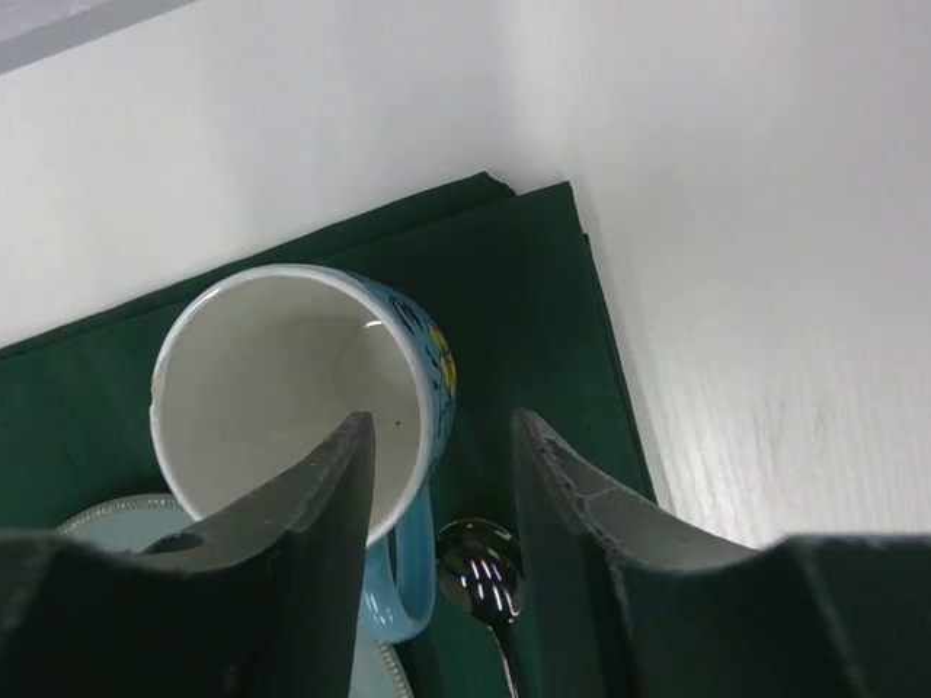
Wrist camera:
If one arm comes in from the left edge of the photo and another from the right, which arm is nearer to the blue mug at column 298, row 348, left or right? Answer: left
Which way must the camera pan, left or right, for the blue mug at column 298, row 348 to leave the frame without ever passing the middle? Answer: right
